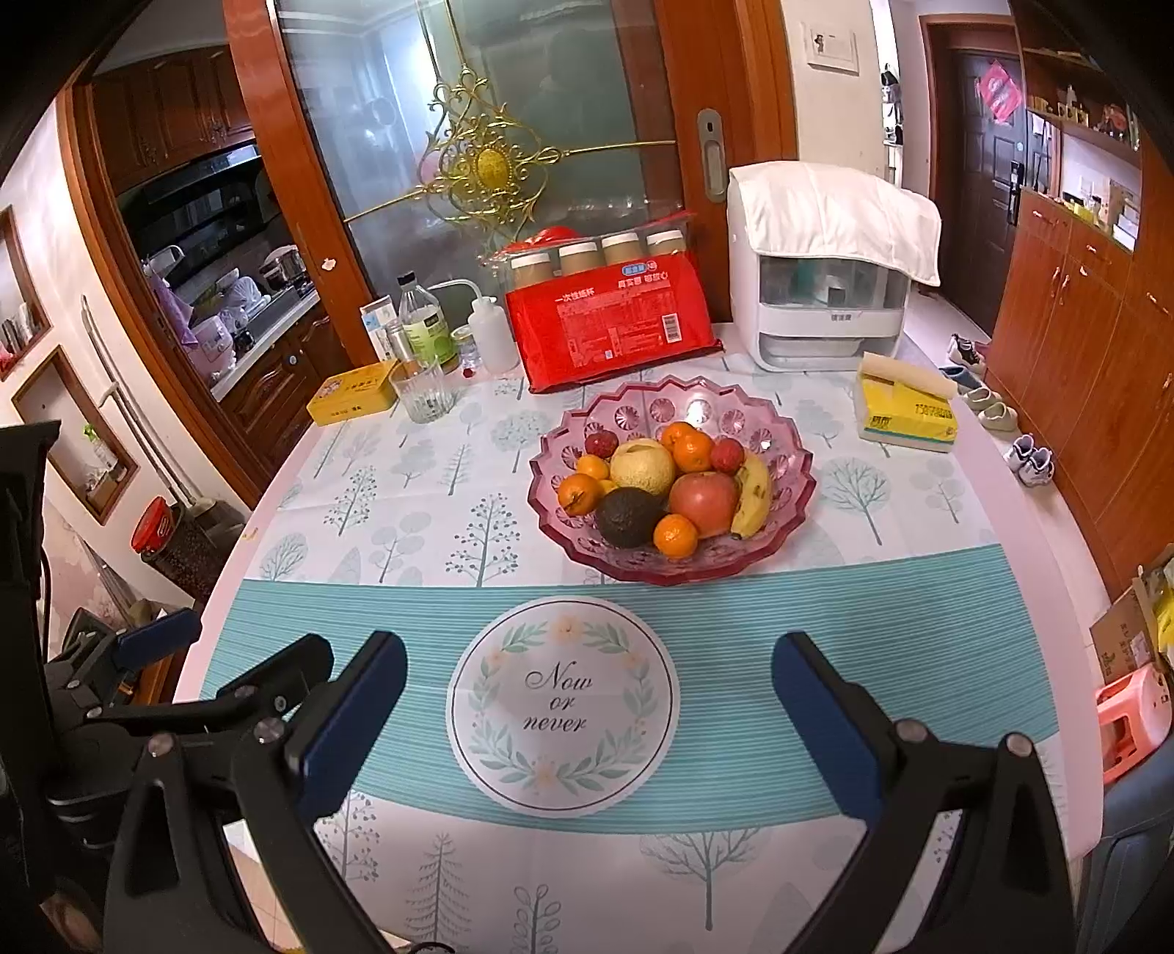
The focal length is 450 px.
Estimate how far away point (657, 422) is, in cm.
51.8
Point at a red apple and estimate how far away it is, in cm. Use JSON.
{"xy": [702, 501], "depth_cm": 40.3}
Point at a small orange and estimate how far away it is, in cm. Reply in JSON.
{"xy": [675, 534], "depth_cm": 38.4}
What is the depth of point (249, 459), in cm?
119.2
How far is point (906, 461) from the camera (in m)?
0.451
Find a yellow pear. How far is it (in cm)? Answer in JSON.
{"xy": [643, 464], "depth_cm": 43.4}
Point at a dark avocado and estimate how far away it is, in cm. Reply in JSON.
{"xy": [627, 516], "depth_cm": 38.9}
